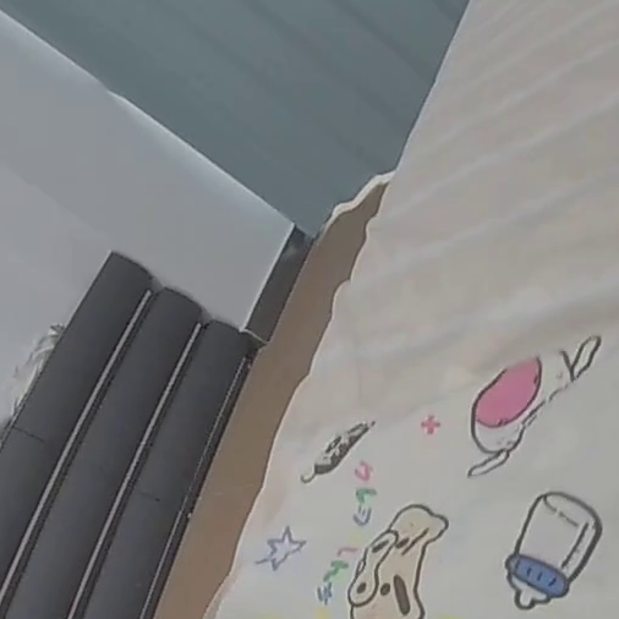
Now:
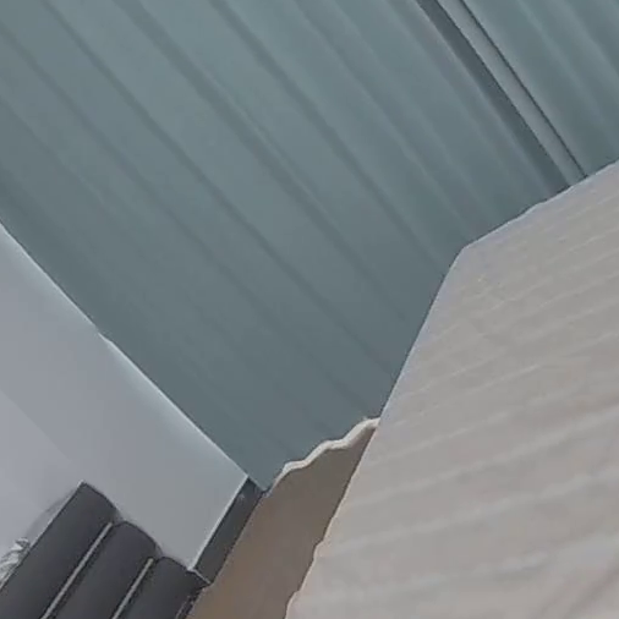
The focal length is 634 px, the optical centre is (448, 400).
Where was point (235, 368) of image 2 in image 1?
[263, 101]
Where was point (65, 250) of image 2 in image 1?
[51, 2]
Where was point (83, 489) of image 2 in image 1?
[114, 259]
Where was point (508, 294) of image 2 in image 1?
out of view
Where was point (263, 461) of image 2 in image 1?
[309, 207]
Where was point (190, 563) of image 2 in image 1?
[241, 324]
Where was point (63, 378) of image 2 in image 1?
[72, 144]
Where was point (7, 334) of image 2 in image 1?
[3, 107]
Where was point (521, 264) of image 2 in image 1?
out of view
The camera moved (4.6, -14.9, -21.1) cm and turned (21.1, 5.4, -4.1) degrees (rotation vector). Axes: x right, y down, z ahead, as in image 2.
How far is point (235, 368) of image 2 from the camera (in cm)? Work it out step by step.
In image 1: (263, 101)
Lens distortion: too large to triangulate
Depth by eye ≈ 212.6 cm
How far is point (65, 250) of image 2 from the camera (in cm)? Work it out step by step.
In image 1: (51, 2)
Lens distortion: too large to triangulate
Depth by eye ≈ 189.6 cm
